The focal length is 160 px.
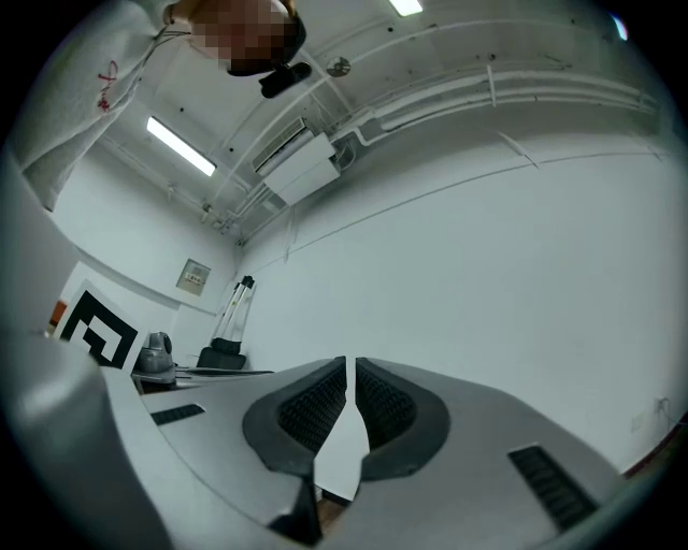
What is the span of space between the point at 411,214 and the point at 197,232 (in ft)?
10.880

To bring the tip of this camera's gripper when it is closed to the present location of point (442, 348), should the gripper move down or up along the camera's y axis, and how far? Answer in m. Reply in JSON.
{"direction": "down", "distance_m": 0.300}

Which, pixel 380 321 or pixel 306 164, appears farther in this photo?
pixel 306 164

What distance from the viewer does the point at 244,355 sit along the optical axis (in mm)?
1431

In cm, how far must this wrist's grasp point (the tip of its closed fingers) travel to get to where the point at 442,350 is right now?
79.2

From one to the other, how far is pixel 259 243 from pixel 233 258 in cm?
75.9

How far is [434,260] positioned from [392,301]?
0.351 metres

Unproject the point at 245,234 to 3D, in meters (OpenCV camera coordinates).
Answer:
(-1.957, -0.787, 2.818)

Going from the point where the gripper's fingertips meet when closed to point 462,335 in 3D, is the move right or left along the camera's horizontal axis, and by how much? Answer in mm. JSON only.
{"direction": "right", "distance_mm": 560}

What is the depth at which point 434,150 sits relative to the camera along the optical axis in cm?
133.9

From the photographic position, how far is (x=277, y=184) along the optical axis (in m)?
1.765

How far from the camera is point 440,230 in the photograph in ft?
3.143

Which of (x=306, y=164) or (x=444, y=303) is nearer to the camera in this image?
(x=444, y=303)

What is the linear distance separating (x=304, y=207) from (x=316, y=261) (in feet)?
3.732

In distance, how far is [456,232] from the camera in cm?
89.0

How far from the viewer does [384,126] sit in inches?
46.23

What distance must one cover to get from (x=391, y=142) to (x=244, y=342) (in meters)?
3.006

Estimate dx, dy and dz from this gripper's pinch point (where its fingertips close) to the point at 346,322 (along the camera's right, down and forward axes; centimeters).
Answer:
(1.0, 25.5, 91.3)

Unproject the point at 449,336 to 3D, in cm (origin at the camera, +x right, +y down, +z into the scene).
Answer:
(50.0, 29.8, 67.8)

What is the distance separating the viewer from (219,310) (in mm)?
2212

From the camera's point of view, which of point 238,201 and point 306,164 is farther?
point 238,201

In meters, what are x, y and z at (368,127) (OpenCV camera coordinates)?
(0.218, -1.471, 1.275)

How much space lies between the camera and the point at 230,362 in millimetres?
1265

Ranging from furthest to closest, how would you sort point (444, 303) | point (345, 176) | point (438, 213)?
point (345, 176)
point (438, 213)
point (444, 303)

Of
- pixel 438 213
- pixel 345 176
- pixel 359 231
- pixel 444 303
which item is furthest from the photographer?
pixel 345 176

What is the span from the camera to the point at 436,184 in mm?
1138

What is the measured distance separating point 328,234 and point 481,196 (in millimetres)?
1326
